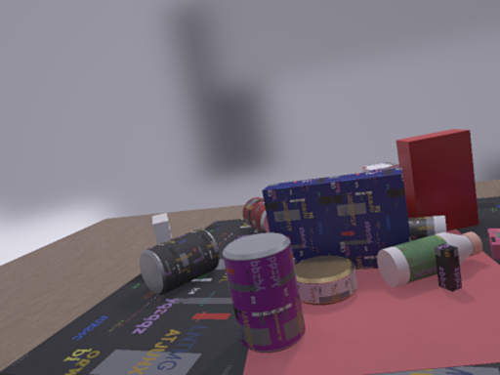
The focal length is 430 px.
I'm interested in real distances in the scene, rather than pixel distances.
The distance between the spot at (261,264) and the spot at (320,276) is 13 cm.
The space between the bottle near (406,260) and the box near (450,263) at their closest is 1 cm.
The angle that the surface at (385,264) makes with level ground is 90 deg.
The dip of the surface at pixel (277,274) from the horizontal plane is 90 deg.
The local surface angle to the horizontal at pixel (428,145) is 90 deg.
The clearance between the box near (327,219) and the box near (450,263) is 7 cm.
